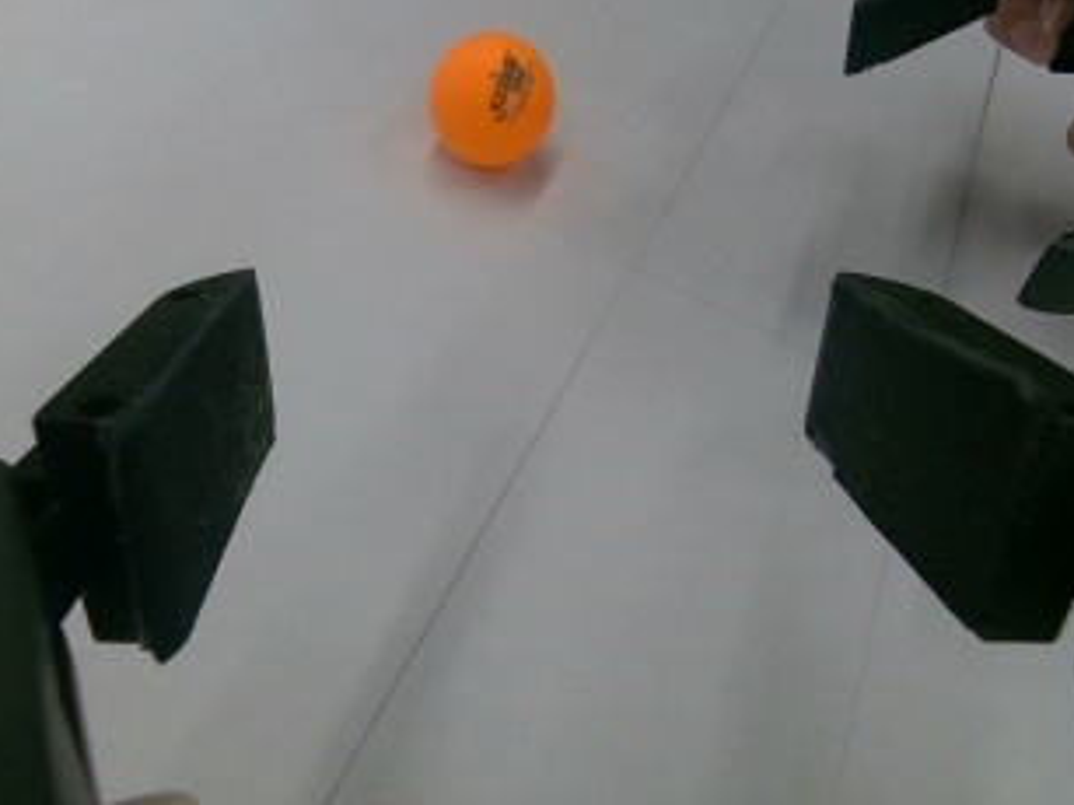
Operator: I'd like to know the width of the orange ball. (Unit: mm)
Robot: 38 millimeters
